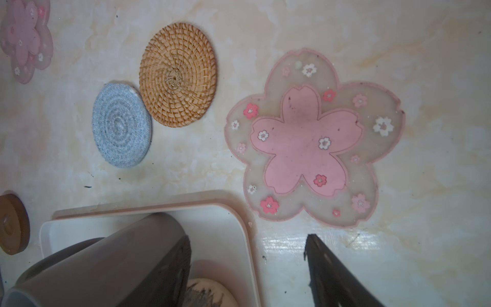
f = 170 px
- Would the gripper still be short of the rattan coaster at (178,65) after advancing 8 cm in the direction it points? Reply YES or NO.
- YES.
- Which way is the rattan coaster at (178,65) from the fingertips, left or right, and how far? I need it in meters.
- 0.076 m left.
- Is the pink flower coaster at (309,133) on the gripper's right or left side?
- Right.
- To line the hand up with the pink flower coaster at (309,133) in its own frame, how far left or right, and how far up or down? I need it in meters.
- 0.059 m right; 0.026 m up.
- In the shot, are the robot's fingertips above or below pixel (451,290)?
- Above.
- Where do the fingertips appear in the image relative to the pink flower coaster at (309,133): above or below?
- Below.
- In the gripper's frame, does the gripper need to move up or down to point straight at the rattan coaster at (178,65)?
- Up.
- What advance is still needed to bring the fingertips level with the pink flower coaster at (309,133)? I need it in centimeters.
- 8.5 cm.
